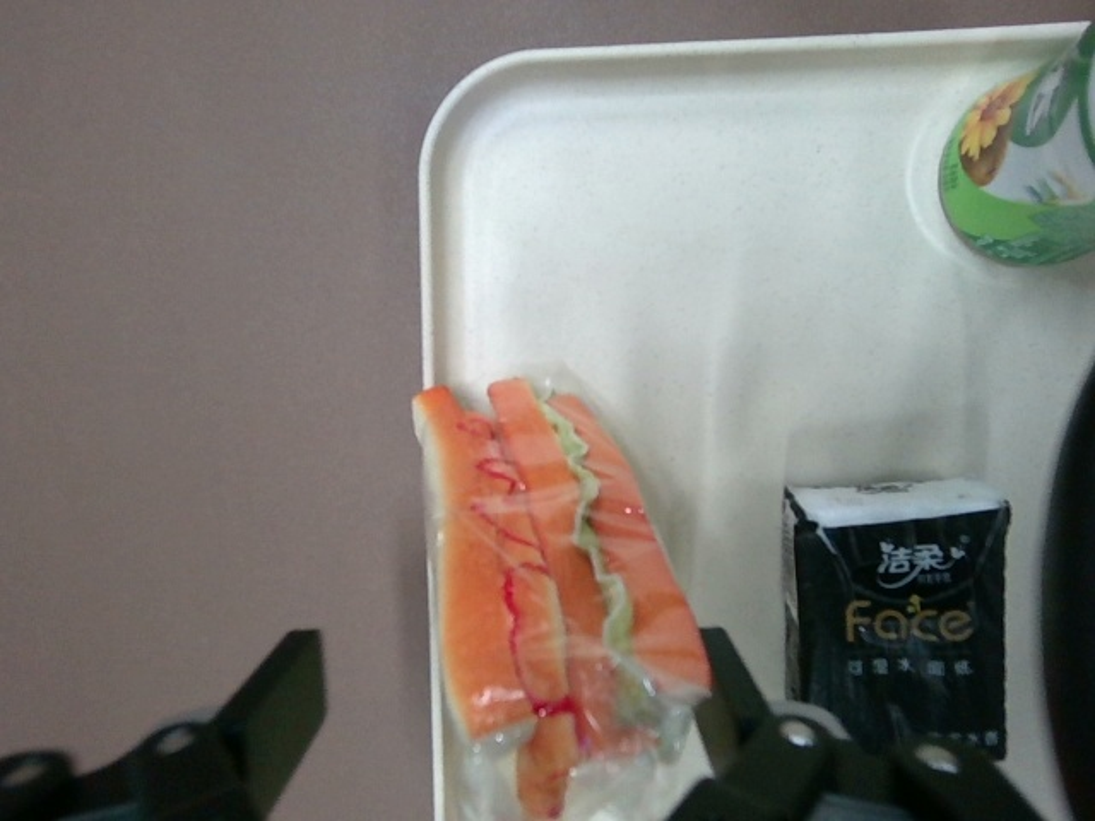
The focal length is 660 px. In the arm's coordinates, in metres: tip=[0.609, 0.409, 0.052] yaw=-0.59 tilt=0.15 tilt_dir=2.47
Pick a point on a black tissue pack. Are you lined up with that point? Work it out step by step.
Black tissue pack: pixel (899, 606)
Spot straight below the gripper: (513, 637)
Error right in the image: about 0.096 m
Error up in the image: about -0.001 m
Image right, in the arm's axes = (cos(yaw), sin(yaw)) = (cos(-0.59), sin(-0.59)) = (0.831, -0.556)
Image up, in the arm's axes = (-sin(yaw), cos(yaw)) = (0.556, 0.831)
Move = error right * image right + error up * image up = 0.096 * (0.831, -0.556) + (-0.001) * (0.556, 0.831) = (0.079, -0.054) m
New position = tip + move = (0.609, 0.409) + (0.079, -0.054) = (0.688, 0.355) m
Distance to move = sqrt(0.079^2 + (-0.054)^2) = 0.096 m
Lined up (within 0.02 m)? 0.096 >= 0.02, so no
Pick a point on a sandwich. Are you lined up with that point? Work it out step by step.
Sandwich: pixel (548, 584)
Spot straight below the gripper: (513, 637)
Error right in the image: about 0.014 m
Error up in the image: about 0.025 m
Image right, in the arm's axes = (cos(yaw), sin(yaw)) = (cos(-0.59), sin(-0.59)) = (0.831, -0.556)
Image up, in the arm's axes = (-sin(yaw), cos(yaw)) = (0.556, 0.831)
Move = error right * image right + error up * image up = 0.014 * (0.831, -0.556) + 0.025 * (0.556, 0.831) = (0.026, 0.013) m
New position = tip + move = (0.609, 0.409) + (0.026, 0.013) = (0.635, 0.422) m
Distance to move = sqrt(0.026^2 + 0.013^2) = 0.029 m
Lined up (within 0.02 m)? 0.029 >= 0.02, so no
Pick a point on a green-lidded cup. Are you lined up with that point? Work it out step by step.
Green-lidded cup: pixel (1027, 171)
Spot straight below the gripper: (513, 637)
Error right in the image: about 0.115 m
Error up in the image: about 0.105 m
Image right, in the arm's axes = (cos(yaw), sin(yaw)) = (cos(-0.59), sin(-0.59)) = (0.831, -0.556)
Image up, in the arm's axes = (-sin(yaw), cos(yaw)) = (0.556, 0.831)
Move = error right * image right + error up * image up = 0.115 * (0.831, -0.556) + 0.105 * (0.556, 0.831) = (0.154, 0.023) m
New position = tip + move = (0.609, 0.409) + (0.154, 0.023) = (0.763, 0.432) m
Distance to move = sqrt(0.154^2 + 0.023^2) = 0.156 m
Lined up (within 0.02 m)? 0.156 >= 0.02, so no
